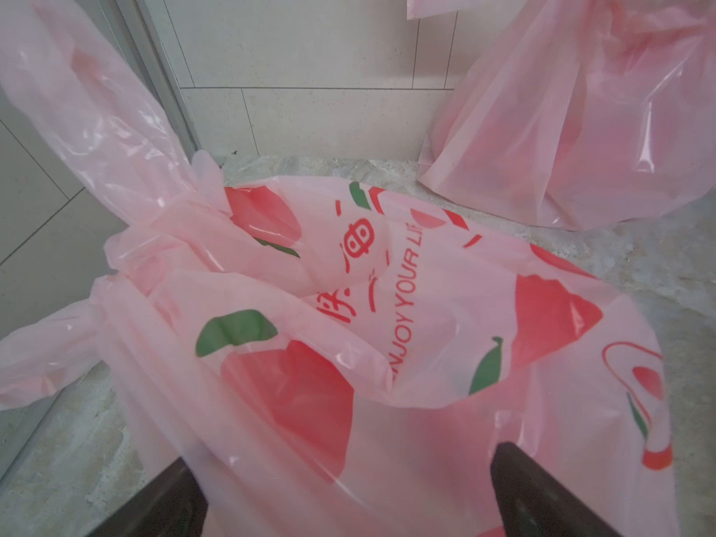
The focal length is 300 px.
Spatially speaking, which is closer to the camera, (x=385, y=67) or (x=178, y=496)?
(x=178, y=496)

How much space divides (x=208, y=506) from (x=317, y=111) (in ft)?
1.31

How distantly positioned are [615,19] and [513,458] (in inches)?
9.27

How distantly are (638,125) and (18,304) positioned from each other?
491mm

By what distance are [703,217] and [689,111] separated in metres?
0.16

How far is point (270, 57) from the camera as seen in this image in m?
0.36

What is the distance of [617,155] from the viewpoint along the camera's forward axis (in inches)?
8.86

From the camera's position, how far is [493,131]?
25.3 cm

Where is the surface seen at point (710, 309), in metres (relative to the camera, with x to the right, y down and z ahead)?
(0.271, 0.029, 0.231)

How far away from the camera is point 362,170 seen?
0.38m

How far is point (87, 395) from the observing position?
0.21m

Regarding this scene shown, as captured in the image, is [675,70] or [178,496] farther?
[675,70]

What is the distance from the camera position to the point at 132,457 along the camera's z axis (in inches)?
7.18

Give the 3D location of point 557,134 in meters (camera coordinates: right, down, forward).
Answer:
(0.153, -0.095, 0.234)

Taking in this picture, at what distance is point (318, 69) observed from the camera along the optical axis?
1.188ft

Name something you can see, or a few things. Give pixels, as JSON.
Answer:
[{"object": "printed film", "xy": [402, 302]}]

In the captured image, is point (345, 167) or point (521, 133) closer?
point (521, 133)

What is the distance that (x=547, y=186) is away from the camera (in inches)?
10.47
